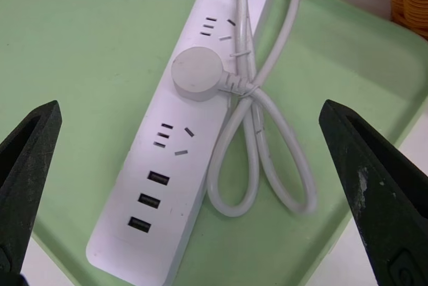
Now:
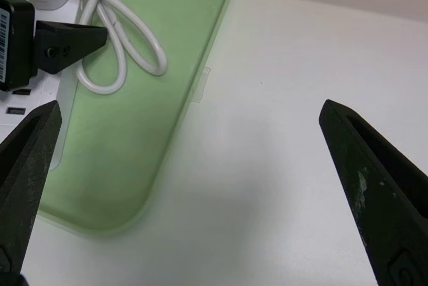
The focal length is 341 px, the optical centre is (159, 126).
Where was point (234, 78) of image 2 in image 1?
hidden
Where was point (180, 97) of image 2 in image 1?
[308, 239]
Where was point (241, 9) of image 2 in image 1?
[415, 144]
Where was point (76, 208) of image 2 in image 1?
out of view
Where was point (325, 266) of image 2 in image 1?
out of view
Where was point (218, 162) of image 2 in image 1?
out of view
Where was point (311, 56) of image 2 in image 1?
out of view
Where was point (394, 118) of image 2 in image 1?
out of view
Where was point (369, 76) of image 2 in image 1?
out of view
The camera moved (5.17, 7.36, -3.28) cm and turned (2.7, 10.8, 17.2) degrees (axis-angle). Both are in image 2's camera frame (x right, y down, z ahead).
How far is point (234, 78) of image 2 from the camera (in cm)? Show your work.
In image 1: hidden, so can't triangulate
Depth: about 24.7 cm
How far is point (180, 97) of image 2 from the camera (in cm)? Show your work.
In image 1: (308, 239)
Lens distortion: small
Without the rotation = (308, 239) rotated by (-2.7, -10.8, -17.2) degrees = (266, 211)
Parallax in y = 211 - 97 = 114 px
Pixels from centre = 211 - 126 = 85 px
Depth = (focal length * move down - pixels from centre * move ahead) / parallax = (341 * 7.36 - 85 * (-3.28)) / 114 = (2509.76 - (-278.8)) / 114 = 2788.56 / 114 = 24.5 cm
